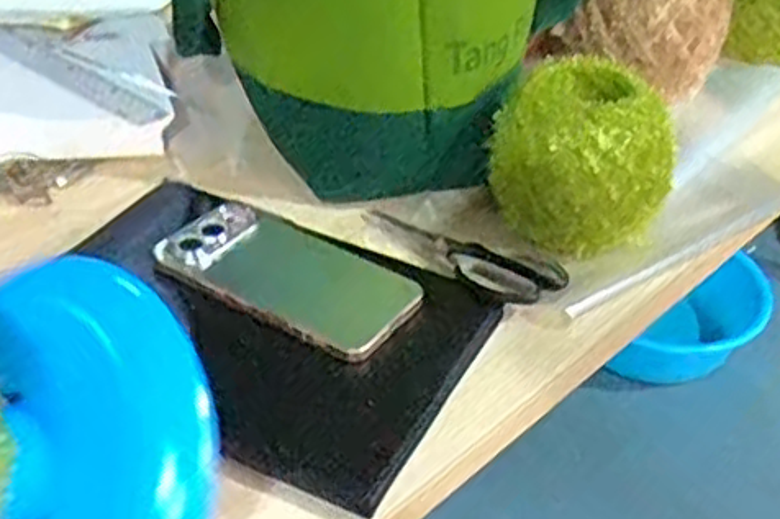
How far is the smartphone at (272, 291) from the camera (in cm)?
57.1
